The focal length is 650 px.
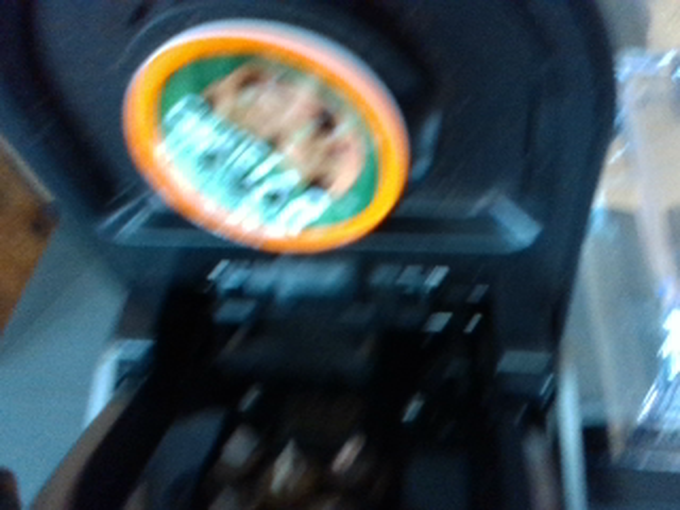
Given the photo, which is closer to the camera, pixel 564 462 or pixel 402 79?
pixel 402 79

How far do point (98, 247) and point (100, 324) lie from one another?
38.6 centimetres

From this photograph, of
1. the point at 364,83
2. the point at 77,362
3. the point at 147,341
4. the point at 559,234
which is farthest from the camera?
the point at 77,362

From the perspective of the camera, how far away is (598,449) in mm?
194

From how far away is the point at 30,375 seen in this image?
0.504 m

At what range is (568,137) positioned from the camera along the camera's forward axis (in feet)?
0.380

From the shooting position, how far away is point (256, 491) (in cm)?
12.6

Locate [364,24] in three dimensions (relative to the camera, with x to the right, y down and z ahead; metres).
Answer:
(0.002, -0.036, 0.103)

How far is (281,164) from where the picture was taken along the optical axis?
4.74 inches

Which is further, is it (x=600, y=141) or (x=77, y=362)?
(x=77, y=362)

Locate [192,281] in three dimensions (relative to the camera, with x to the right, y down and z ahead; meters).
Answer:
(-0.042, 0.007, 0.173)

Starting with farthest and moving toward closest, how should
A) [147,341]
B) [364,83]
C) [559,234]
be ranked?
[147,341], [559,234], [364,83]

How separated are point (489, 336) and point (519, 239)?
31mm

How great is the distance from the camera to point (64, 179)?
0.470 feet

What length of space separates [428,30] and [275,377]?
0.270 feet

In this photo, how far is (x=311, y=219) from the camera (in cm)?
13.0

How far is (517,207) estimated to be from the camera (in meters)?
0.139

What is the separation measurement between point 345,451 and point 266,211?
0.052 meters

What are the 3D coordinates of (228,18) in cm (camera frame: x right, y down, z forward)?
(-1.9, -3.7, 10.2)

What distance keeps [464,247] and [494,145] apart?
2.7 cm

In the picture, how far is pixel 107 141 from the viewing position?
0.143 meters

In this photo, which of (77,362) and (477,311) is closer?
(477,311)
